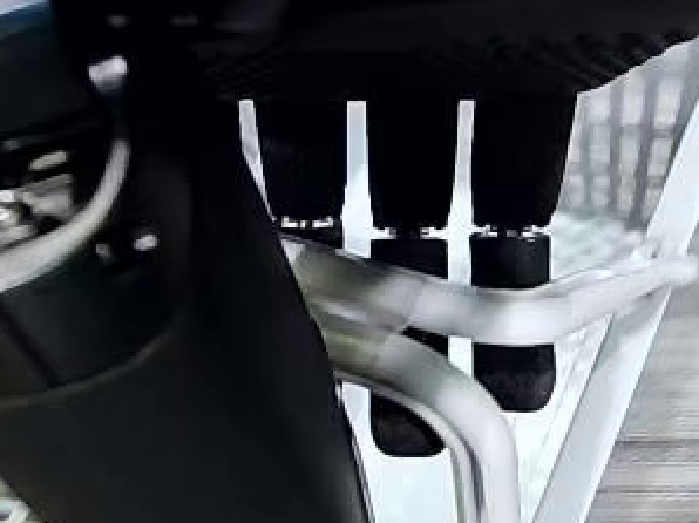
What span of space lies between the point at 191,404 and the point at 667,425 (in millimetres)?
581

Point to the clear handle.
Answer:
[470, 406]

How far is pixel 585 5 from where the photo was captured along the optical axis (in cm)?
5.7

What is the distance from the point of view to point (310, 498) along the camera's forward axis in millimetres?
77

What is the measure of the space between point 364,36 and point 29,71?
2.7 centimetres

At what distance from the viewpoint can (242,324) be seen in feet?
0.212

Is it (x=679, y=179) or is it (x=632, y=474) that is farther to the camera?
(x=632, y=474)

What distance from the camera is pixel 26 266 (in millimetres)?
52

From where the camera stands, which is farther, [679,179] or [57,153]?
[679,179]

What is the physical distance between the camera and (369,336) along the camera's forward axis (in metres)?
0.092

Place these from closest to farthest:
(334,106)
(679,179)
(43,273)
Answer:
(43,273), (334,106), (679,179)

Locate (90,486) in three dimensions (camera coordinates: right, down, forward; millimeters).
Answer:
(-25, 21, 66)

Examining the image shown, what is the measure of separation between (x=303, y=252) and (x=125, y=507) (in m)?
0.038

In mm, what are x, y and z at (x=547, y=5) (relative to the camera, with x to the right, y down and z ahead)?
(16, -20, 57)

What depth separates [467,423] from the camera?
0.305 feet

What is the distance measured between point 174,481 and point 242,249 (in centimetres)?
2.4

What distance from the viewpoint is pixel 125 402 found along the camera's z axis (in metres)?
0.060

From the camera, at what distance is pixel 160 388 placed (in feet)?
0.198
